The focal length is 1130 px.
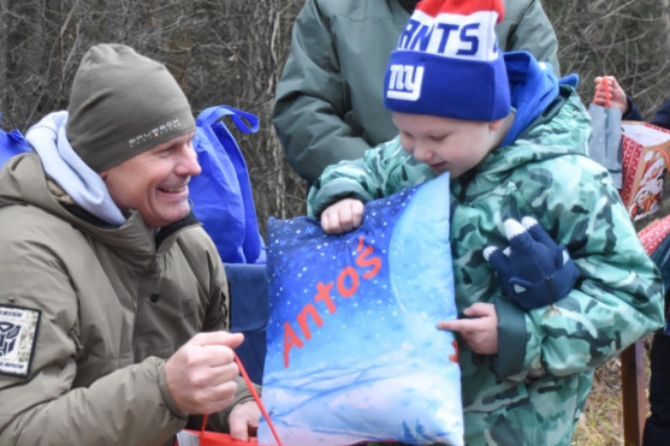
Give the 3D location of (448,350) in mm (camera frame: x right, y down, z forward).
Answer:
(226, 257, 2304)

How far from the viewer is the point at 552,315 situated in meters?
2.32

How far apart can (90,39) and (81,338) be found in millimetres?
7132

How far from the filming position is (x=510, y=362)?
2.33m

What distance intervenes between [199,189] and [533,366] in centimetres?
145

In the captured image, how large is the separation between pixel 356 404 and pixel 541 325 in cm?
41

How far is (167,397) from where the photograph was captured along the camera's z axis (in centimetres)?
224

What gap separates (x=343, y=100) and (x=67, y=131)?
1068 mm

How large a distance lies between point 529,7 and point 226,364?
1666 mm

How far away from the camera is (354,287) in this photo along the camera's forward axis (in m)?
2.40

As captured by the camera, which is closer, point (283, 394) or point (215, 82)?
point (283, 394)

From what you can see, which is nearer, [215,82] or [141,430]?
[141,430]

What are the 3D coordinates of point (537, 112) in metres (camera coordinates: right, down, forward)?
(0.44, -0.24, 2.52)

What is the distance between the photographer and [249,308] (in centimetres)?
366

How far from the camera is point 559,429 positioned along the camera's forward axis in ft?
8.19

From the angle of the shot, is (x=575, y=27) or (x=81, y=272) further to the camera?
(x=575, y=27)

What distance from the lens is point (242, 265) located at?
359 centimetres

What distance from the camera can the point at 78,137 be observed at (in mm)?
2548

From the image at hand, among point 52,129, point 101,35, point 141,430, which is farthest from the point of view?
point 101,35

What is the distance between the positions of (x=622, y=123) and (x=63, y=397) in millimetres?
2855

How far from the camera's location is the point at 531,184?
2421 mm

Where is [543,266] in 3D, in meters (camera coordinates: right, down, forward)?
(0.41, 0.09, 2.31)

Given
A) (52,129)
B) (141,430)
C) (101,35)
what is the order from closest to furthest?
(141,430), (52,129), (101,35)
